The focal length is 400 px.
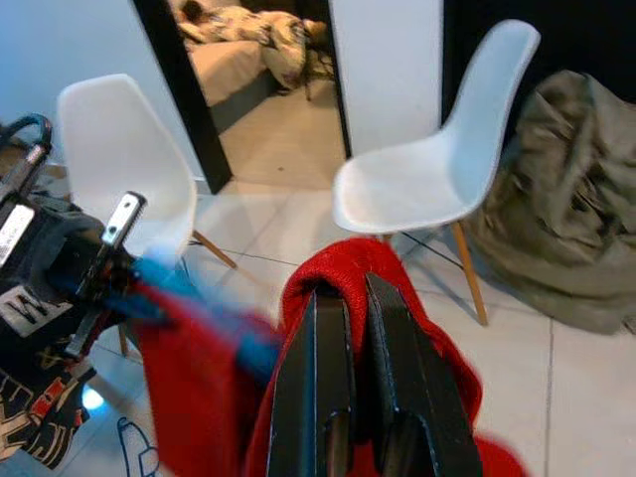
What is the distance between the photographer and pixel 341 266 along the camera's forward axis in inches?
3.72

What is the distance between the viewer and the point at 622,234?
35.33 inches

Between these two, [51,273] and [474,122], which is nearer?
[51,273]

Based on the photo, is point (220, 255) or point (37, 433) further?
point (220, 255)

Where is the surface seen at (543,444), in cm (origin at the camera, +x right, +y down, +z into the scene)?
(50.0, 47.2, 88.0)

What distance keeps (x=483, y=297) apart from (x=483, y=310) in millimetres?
105

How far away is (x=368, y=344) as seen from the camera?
8.3 centimetres

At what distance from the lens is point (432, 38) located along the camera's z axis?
1.091m

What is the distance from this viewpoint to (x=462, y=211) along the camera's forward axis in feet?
2.900

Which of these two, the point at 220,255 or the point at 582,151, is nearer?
the point at 582,151

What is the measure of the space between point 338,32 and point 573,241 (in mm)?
858

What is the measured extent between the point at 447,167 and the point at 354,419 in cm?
108.7

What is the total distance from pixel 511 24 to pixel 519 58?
136 mm

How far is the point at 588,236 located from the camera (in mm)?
934

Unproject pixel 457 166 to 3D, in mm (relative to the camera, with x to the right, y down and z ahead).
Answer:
(364, -166, 1035)

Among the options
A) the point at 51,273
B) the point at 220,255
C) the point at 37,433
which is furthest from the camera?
the point at 220,255

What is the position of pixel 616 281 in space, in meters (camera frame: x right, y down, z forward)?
(0.701, 0.119, 0.933)

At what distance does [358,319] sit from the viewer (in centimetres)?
8.4

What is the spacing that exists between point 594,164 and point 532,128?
0.552 feet

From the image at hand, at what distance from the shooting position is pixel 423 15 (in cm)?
106.6

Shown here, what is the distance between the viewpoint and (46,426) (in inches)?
23.20

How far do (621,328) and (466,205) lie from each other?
0.560 meters

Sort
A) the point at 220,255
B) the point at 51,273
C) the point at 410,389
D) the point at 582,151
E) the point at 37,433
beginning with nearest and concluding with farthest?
1. the point at 410,389
2. the point at 51,273
3. the point at 37,433
4. the point at 582,151
5. the point at 220,255
